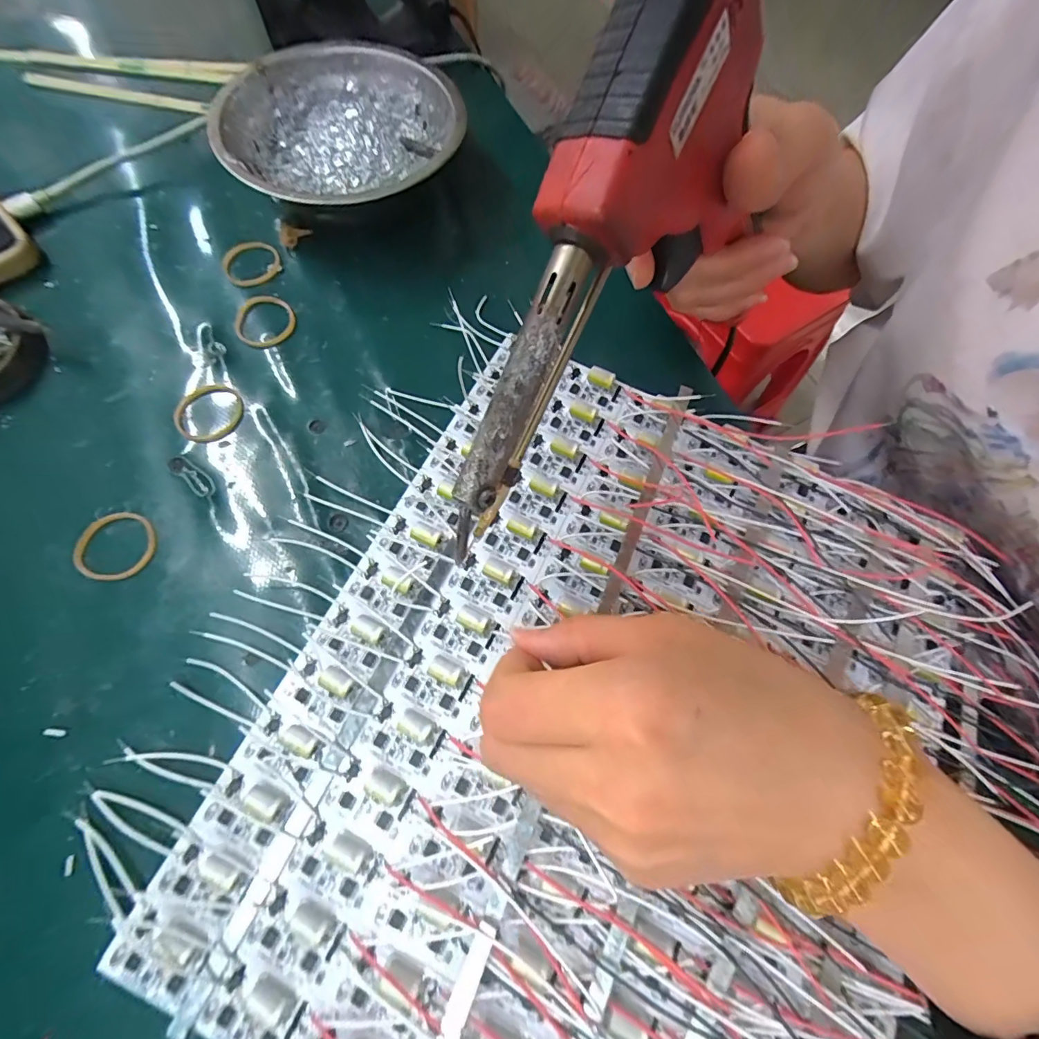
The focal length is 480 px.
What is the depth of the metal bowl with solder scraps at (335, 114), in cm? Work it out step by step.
Edges: (206, 124), (466, 124)
True span ≈ 14.4 cm
Span in pixels = 466 - 206 = 260 px
Depth = focal length * true span / span in pixels = 480 * 14.4 / 260 = 26.6 cm
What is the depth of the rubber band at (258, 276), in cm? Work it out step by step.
Edges: (221, 264), (283, 265)
True span ≈ 3.4 cm
Span in pixels = sqrt((283 - 221)^2 + (265 - 264)^2) = 62 px
Depth = focal length * true span / span in pixels = 480 * 3.4 / 62 = 26.3 cm
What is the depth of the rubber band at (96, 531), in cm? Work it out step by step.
Edges: (73, 548), (157, 547)
True span ≈ 3.6 cm
Span in pixels = sqrt((157 - 73)^2 + (548 - 547)^2) = 84 px
Depth = focal length * true span / span in pixels = 480 * 3.6 / 84 = 20.6 cm
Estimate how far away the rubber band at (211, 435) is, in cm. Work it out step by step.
Edges: (174, 414), (245, 414)
True span ≈ 3.4 cm
Span in pixels = 245 - 174 = 71 px
Depth = focal length * true span / span in pixels = 480 * 3.4 / 71 = 23.0 cm
